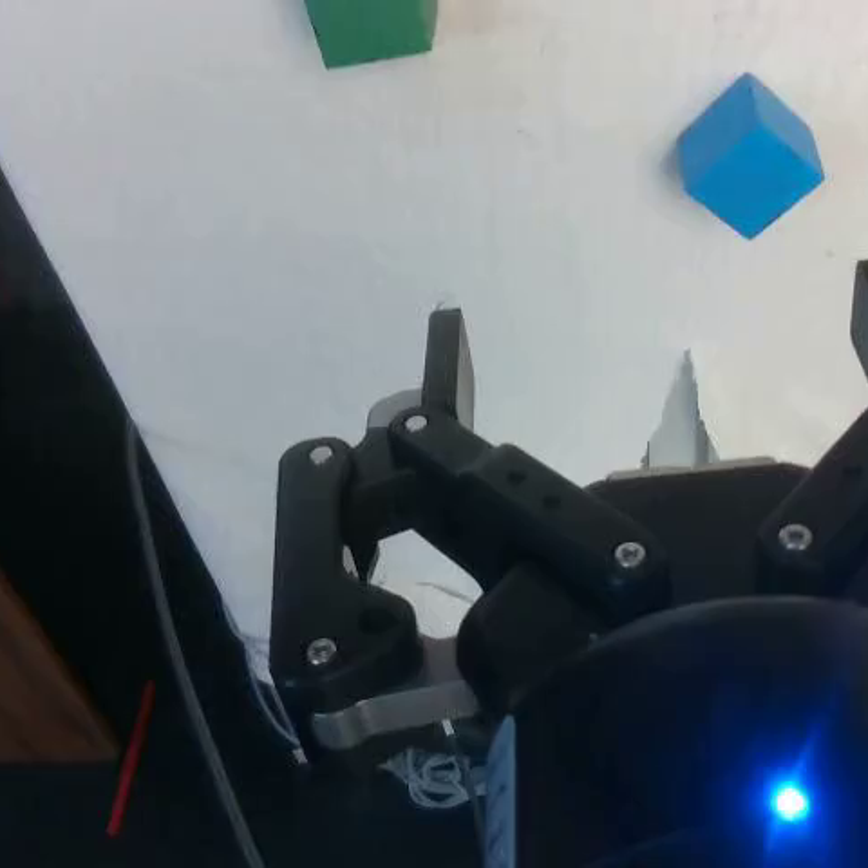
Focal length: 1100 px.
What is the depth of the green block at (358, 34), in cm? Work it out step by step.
Real size: about 5.3 cm
Edge pixels: (315, 34), (434, 34)
Size in the image = 434 - 315 = 119 px
Depth = focal length * real size / size in the image = 1100 * 5.3 / 119 = 49.0 cm
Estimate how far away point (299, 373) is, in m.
0.71
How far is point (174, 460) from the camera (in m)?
0.77
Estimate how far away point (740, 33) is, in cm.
53.5
